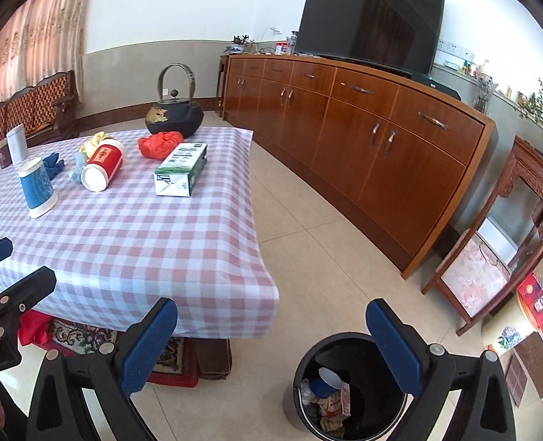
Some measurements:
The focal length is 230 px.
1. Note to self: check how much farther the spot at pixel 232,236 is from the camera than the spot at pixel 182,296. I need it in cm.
about 6.8 cm
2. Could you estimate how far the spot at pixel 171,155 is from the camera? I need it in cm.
about 33.2 cm
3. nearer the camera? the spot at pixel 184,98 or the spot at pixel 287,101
the spot at pixel 184,98
